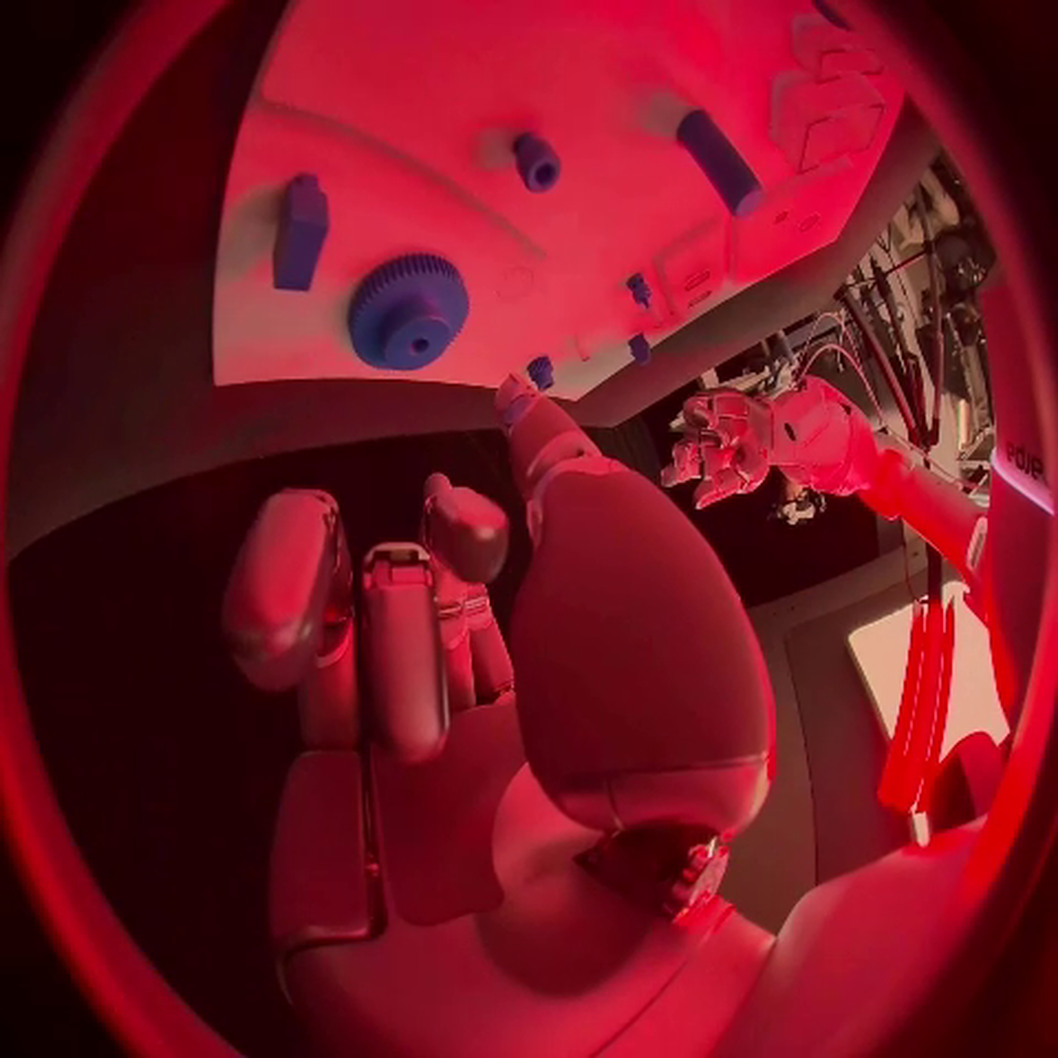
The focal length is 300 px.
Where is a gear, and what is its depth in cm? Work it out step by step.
Position in the image: (406, 309)
Edge pixels: (408, 256), (408, 369)
Size in the image = 369 - 256 = 113 px
True size ~ 4.4 cm
Distance = focal length * true size / size in the image = 300 * 4.4 / 113 = 11.7 cm
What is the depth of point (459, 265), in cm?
11.9
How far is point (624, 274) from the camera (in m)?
0.172
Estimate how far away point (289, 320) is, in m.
0.094
